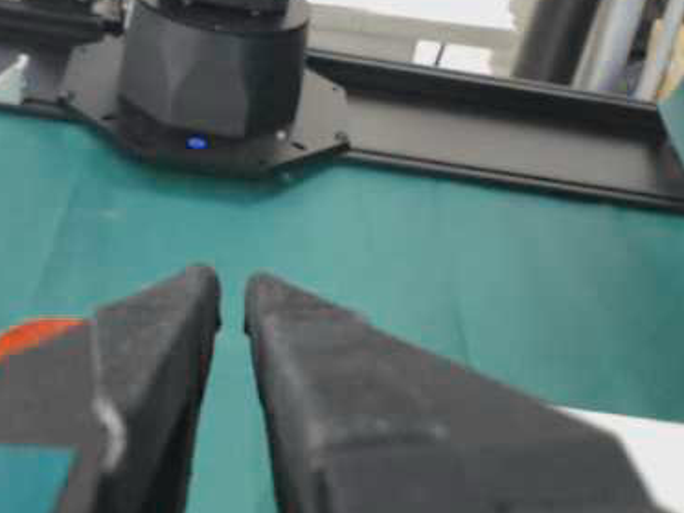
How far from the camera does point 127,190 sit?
2.482ft

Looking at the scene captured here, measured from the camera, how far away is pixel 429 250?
0.769 meters

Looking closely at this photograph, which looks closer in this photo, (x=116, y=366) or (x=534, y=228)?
(x=116, y=366)

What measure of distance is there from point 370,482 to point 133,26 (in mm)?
766

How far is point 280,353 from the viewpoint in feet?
0.377

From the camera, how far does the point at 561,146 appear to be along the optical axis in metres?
0.960

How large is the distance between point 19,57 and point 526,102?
41.4 cm

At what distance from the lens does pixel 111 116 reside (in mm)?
811

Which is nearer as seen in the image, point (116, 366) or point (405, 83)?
point (116, 366)

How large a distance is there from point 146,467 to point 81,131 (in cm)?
73.2

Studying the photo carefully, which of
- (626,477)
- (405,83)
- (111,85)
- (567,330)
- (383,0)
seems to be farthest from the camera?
(383,0)

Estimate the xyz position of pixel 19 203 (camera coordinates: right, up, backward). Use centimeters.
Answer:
(-19.5, 3.2, -71.4)

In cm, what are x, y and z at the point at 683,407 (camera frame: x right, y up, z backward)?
(18.8, -8.4, -67.5)

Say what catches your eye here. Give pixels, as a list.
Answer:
- red roll (24, 339)

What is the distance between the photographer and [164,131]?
2.650 feet

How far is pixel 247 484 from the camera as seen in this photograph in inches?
21.41

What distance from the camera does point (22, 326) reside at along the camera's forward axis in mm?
583
